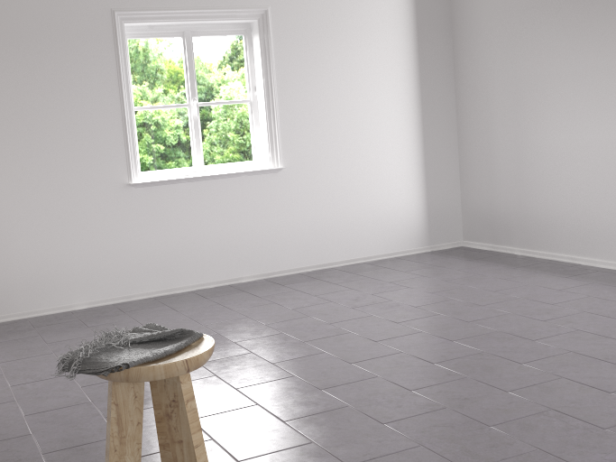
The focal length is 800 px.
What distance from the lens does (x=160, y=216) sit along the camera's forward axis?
19.2 feet

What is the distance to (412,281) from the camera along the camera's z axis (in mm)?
5765

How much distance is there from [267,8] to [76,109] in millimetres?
1676

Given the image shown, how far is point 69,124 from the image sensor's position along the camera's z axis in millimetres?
5501

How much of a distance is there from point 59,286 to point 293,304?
5.51 ft

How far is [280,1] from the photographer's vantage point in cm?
617

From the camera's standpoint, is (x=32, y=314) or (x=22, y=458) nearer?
(x=22, y=458)

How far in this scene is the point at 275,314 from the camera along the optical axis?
5.06 meters

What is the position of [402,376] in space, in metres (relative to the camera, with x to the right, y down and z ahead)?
(0.43, 0.66, 3.67)

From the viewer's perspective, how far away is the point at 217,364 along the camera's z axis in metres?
4.06

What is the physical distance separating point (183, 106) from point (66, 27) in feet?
3.49

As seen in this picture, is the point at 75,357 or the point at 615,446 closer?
the point at 75,357

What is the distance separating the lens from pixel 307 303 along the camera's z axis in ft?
17.4

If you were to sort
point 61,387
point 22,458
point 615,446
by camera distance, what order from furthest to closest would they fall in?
point 61,387
point 22,458
point 615,446

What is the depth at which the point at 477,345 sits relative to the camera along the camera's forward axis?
4093 millimetres

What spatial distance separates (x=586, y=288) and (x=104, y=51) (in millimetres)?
3608

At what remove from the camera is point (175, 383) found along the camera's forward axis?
2.55 m

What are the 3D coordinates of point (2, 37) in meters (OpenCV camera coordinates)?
(-2.06, -1.30, 5.25)

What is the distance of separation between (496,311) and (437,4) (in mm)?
3176

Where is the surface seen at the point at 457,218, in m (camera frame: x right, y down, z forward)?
(1.31, -0.11, 7.12)

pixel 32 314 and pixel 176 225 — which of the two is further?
pixel 176 225

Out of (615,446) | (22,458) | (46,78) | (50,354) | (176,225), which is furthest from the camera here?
(176,225)

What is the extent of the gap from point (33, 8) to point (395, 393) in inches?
144
